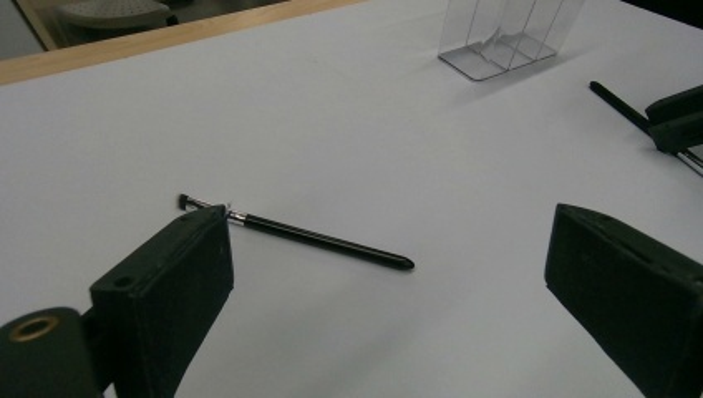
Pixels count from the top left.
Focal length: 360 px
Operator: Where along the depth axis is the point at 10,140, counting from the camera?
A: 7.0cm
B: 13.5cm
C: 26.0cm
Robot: C
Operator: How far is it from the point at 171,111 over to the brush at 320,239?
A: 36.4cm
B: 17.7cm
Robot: B
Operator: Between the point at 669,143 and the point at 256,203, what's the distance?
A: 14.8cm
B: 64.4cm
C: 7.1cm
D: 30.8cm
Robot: D
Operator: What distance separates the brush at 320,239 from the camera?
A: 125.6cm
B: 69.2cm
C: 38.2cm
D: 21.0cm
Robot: D
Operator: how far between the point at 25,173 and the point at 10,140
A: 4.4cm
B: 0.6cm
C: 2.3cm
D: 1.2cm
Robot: A
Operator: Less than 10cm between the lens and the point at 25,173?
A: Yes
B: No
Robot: B
